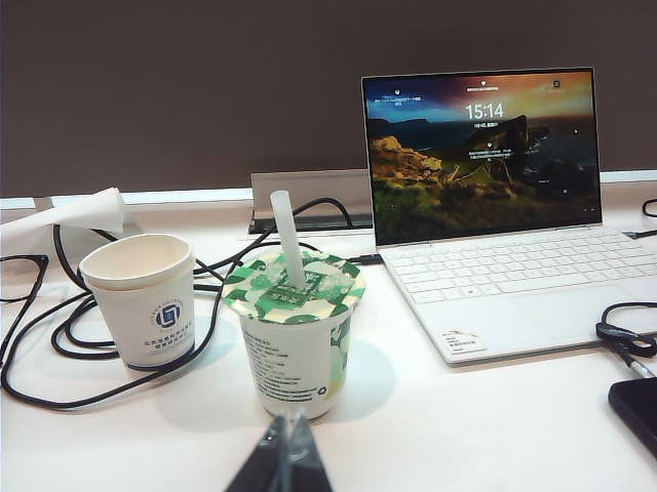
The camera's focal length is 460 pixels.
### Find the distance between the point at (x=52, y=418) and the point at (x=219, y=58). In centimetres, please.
About 48.3 centimetres

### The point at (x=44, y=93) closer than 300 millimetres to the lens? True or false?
False

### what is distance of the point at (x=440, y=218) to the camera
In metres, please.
About 0.558 metres

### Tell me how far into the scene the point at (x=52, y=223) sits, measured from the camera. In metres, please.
About 0.503 metres

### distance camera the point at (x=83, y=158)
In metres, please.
About 0.674 metres

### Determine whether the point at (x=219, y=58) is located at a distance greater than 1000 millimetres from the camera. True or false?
False

